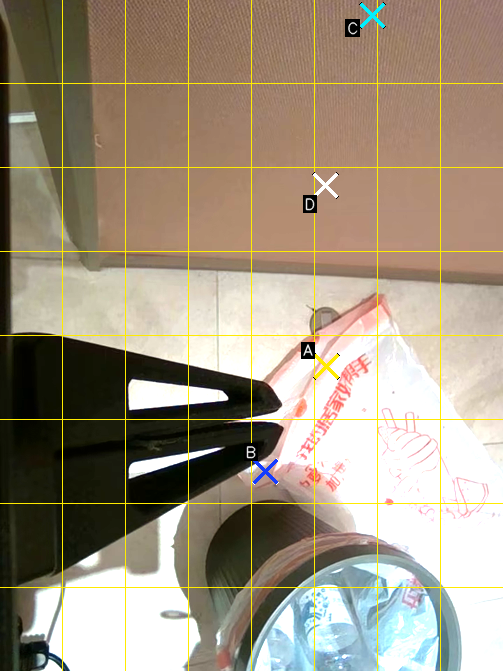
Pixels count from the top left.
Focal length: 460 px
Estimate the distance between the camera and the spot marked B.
Roughly 26.0 in from the viewpoint.

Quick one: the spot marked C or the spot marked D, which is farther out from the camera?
That's the spot marked D.

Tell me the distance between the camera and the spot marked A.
The spot marked A sits about 28.3 in away.

